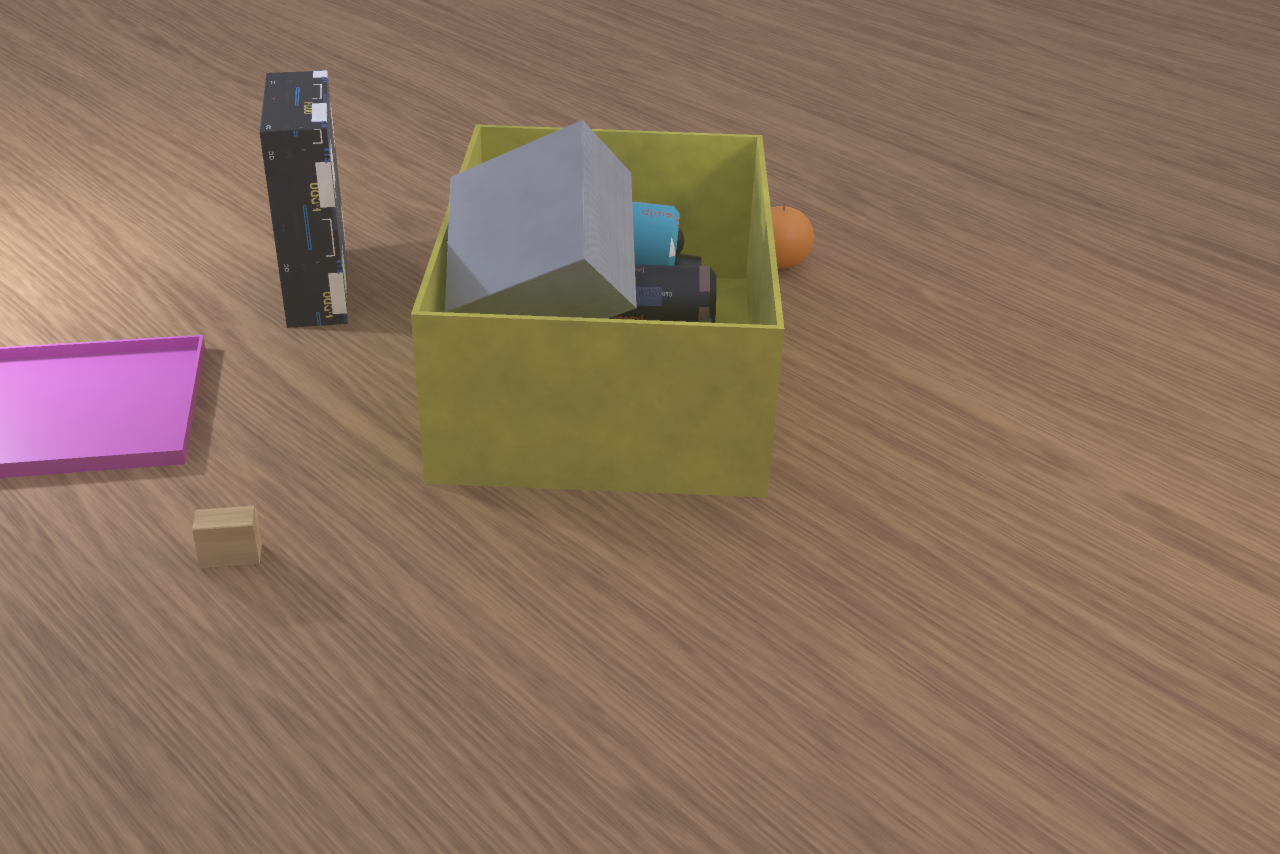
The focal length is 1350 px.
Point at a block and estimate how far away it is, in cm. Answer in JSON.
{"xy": [227, 536], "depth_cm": 106.7}
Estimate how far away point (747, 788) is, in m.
0.913
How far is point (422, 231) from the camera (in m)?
1.585
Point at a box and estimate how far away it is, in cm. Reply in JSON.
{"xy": [305, 197], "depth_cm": 131.8}
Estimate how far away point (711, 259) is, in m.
1.491
